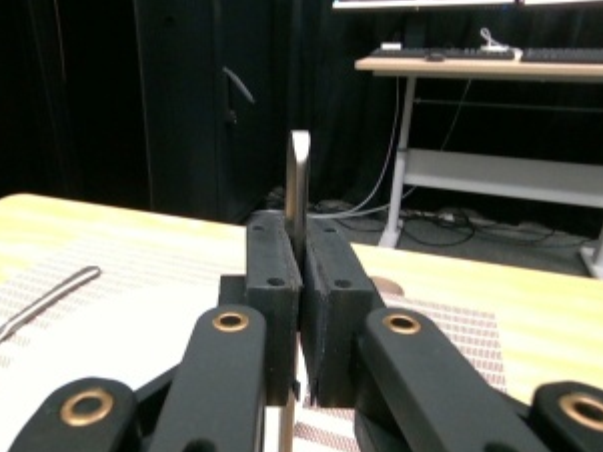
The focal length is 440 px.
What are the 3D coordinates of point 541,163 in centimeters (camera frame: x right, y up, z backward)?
(85.1, 22.6, -165.0)

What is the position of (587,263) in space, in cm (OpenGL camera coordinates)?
(101.7, -13.2, -167.3)

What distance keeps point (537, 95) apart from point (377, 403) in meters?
1.89

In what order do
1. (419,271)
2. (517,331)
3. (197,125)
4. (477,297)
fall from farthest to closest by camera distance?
(197,125) → (419,271) → (477,297) → (517,331)

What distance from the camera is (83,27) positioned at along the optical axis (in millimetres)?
1275

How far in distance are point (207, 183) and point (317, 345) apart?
5.140ft

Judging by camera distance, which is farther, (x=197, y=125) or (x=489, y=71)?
(x=197, y=125)

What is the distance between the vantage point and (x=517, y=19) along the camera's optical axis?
1.63 metres

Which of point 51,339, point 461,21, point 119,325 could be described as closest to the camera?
point 51,339

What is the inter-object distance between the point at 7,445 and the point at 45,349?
0.260ft

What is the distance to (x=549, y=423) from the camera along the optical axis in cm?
5.7

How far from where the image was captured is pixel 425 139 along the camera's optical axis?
188.0 centimetres

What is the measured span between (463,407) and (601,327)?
391mm

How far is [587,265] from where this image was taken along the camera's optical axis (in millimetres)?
1663

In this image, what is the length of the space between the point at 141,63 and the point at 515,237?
1.60 metres

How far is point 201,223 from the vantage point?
0.54 metres

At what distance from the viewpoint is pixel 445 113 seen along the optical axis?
1.81 metres

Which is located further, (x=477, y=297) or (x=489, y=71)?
(x=489, y=71)

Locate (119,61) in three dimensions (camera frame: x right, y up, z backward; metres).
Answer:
(-0.573, 0.520, -1.307)

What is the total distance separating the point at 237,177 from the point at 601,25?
53.41 inches

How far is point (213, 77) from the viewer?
1.43 metres

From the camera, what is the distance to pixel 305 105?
6.691ft

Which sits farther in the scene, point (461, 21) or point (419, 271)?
point (461, 21)
